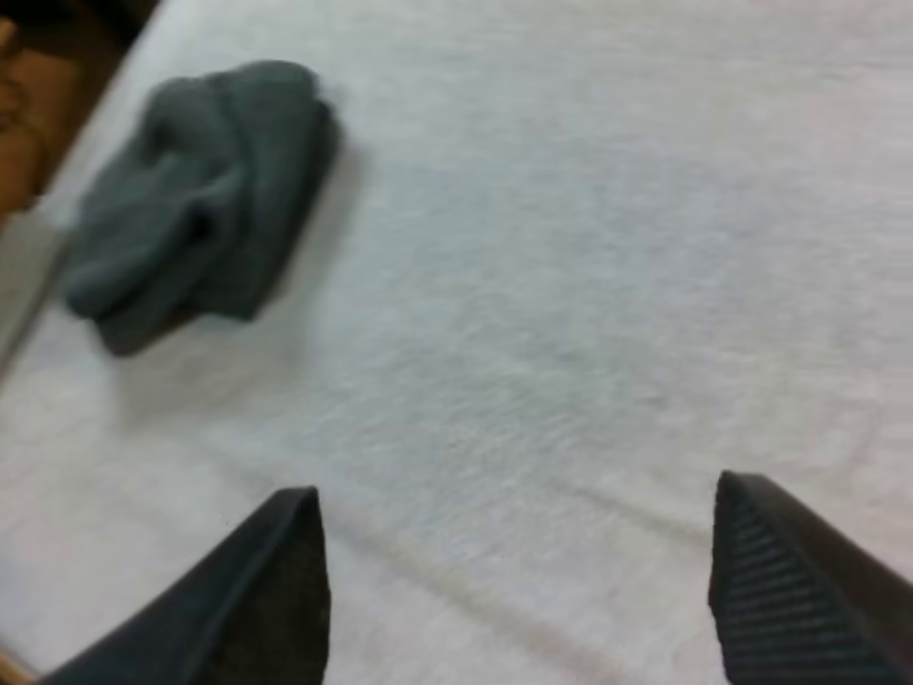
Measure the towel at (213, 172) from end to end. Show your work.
True span ≈ 21.5 cm
Opposite edges: (123, 353), (269, 61)
Span in the image = √((269 − 123)² + (353 − 61)²) = 326 px
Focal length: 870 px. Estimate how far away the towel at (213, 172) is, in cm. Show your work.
Distance = focal length × true span / span in the image = 870 × 21.5 / 326 = 57.4 cm
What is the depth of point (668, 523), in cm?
40.1
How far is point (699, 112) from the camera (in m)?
0.48
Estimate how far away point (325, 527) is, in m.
0.48
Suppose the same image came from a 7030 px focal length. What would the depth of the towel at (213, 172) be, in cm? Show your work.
Distance = focal length × true span / span in the image = 7030 × 21.5 / 326 = 463.6 cm
